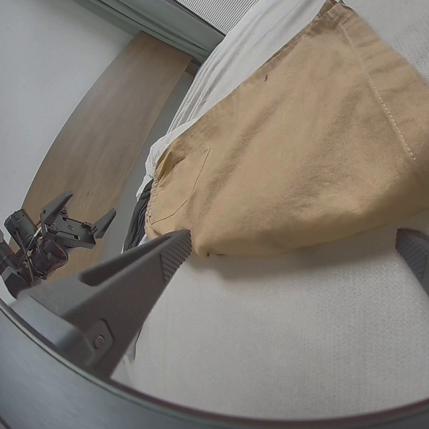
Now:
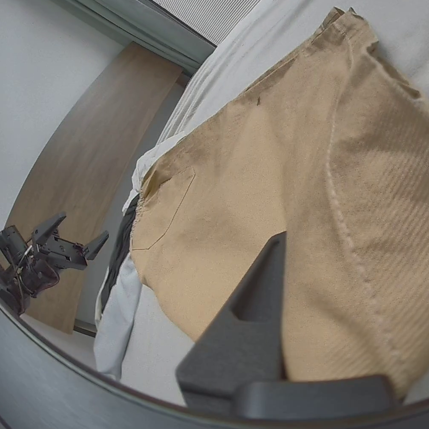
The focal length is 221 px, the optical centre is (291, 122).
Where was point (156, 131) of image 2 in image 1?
[167, 119]
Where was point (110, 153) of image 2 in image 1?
[121, 140]
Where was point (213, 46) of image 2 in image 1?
[222, 34]
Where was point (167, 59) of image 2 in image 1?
[176, 48]
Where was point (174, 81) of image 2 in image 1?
[184, 69]
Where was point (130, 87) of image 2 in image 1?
[140, 76]
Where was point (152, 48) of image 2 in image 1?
[161, 37]
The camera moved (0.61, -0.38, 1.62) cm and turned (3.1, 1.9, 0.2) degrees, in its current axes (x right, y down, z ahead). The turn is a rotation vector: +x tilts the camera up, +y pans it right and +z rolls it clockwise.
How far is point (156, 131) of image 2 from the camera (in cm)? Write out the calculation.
Match in image 1: (167, 119)
Lens distortion: too large to triangulate
Depth by eye ≈ 111.2 cm
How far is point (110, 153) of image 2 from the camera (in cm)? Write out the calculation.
Match in image 1: (121, 140)
Lens distortion: too large to triangulate
Depth by eye ≈ 84.4 cm
